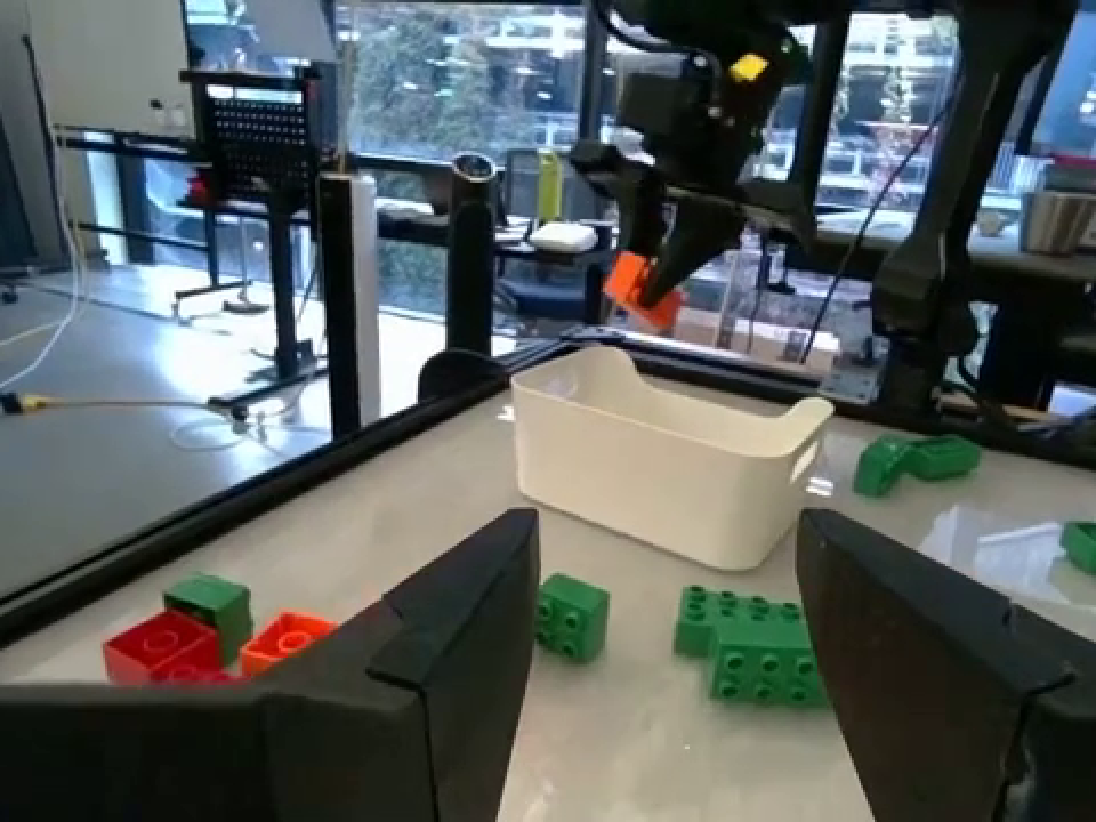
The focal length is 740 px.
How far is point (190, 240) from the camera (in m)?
4.163
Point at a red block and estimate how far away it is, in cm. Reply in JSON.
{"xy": [165, 647], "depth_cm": 31.6}
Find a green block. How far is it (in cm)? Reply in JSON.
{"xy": [571, 613], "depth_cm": 35.3}
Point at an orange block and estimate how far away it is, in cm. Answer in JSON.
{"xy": [633, 266], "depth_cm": 49.9}
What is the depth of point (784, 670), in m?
0.338
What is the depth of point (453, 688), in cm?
6.5
